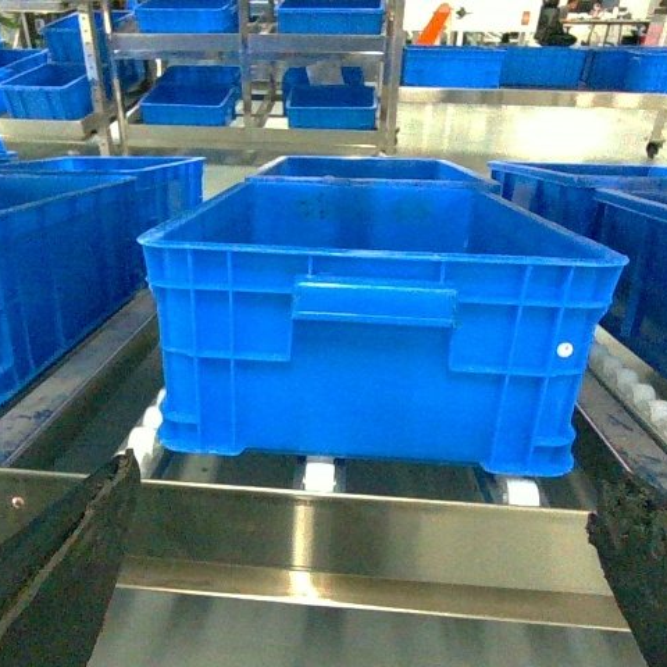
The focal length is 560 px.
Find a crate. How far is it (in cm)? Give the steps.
Position in the image: (375, 335)
Edge pixels: (155, 296), (595, 326)
Apparent span = √((595 − 155)² + (326 − 296)²) = 441 px
Physical span ≈ 29.0 cm
Distance from the camera = focal length × physical span / apparent span = 560 × 29.0 / 441 = 36.8 cm
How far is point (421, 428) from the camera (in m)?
0.396
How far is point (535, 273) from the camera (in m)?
0.343
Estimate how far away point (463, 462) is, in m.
0.405
